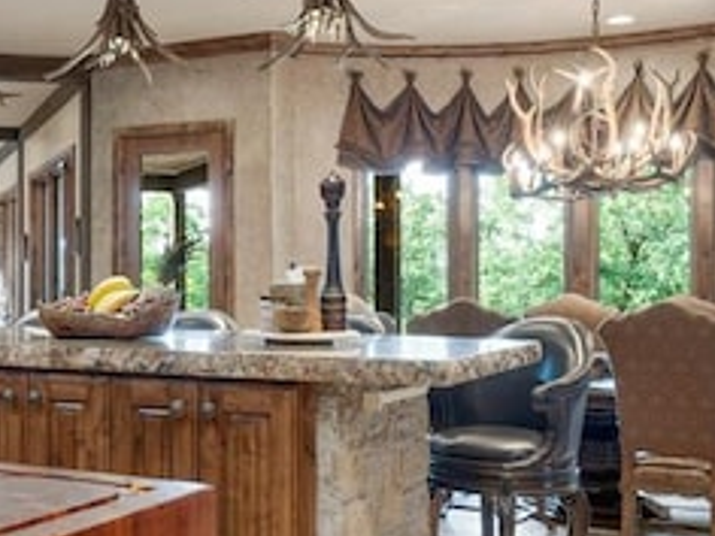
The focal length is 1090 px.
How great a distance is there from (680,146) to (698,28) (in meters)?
1.61

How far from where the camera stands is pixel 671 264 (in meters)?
7.97

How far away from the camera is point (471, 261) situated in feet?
27.0

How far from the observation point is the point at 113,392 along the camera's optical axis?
2946 millimetres

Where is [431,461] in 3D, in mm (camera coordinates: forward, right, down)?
(3615, 223, 624)

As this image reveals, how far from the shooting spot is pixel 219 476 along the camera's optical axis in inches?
112

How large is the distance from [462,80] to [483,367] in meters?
5.38

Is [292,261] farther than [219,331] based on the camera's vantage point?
Yes

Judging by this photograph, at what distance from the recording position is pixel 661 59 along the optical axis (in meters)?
7.79

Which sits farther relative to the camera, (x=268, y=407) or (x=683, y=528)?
(x=683, y=528)

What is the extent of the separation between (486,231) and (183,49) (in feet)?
8.36

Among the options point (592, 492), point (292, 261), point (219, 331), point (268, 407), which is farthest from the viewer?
point (292, 261)

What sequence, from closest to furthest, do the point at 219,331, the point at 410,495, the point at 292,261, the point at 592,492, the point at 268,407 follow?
the point at 268,407 < the point at 410,495 < the point at 219,331 < the point at 592,492 < the point at 292,261

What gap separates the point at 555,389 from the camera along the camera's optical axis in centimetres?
345

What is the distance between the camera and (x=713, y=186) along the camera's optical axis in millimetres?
7859

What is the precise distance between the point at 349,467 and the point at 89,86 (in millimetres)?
5715

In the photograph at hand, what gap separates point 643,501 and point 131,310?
12.0 ft

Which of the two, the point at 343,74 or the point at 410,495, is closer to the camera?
the point at 410,495

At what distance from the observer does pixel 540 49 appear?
799cm

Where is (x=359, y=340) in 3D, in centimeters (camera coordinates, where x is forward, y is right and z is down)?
(338, -1, 22)

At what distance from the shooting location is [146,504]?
1316 millimetres

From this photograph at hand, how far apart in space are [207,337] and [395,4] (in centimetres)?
360

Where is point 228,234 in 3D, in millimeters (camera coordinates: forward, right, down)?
(7432, -887, -227)
